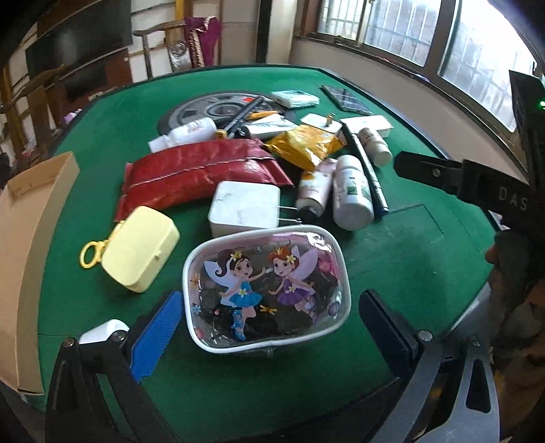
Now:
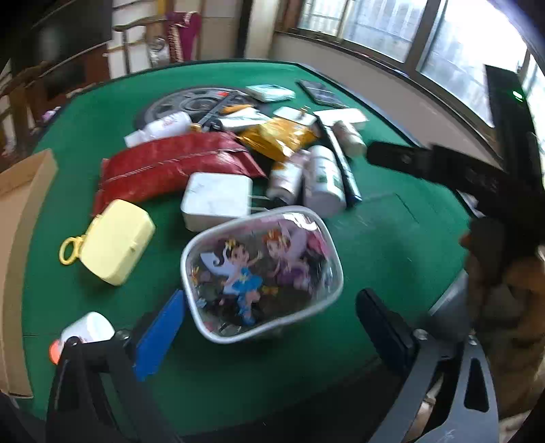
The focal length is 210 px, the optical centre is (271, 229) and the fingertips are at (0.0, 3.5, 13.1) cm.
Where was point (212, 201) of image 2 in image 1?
[240, 211]
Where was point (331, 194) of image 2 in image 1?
[360, 206]
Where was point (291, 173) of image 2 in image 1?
[320, 182]
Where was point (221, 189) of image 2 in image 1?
[249, 199]
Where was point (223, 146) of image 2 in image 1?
[250, 153]
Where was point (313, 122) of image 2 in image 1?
[339, 130]
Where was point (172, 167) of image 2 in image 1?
[199, 174]
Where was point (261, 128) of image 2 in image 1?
[288, 135]
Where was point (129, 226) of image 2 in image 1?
[153, 233]
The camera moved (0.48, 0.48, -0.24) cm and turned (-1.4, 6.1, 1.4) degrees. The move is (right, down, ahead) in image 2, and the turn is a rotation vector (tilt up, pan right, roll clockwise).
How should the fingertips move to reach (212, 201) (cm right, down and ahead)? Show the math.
Same point in image 1: (240, 211)
Lens distortion: small
Corrected for the turn = (240, 211) rotated by (1.4, -6.1, -1.4) degrees = (216, 206)
Disparity in y = 206 - 201 = 5 px, too small to triangulate
Estimated depth ~ 15.2 cm
Right of the camera = (x - centre x) * depth / focal length = (212 - 271) * 15.2 / 210 = -4.3 cm
Down from the camera = (y - centre y) * depth / focal length = (201 - 229) * 15.2 / 210 = -2.0 cm
From the fingertips = (right, down, depth) - fingertips = (-4.3, -2.0, 15.2) - (0.0, 3.5, 13.1) = (-4.3, -5.5, 2.1) cm
Would the fingertips close on that exact spot? no
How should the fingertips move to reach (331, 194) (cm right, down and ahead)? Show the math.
Same point in image 1: (360, 206)
Lens distortion: small
Corrected for the turn = (360, 206) rotated by (1.4, -6.1, -1.4) degrees = (334, 200)
Disparity in y = 200 - 194 = 6 px, too small to triangulate
Estimated depth ~ 17.0 cm
Right of the camera ~ 5.1 cm
Down from the camera ~ -3.0 cm
From the fingertips = (right, down, depth) - fingertips = (5.1, -3.0, 17.0) - (0.0, 3.5, 13.1) = (5.1, -6.5, 3.9) cm
Would the fingertips close on that exact spot? no
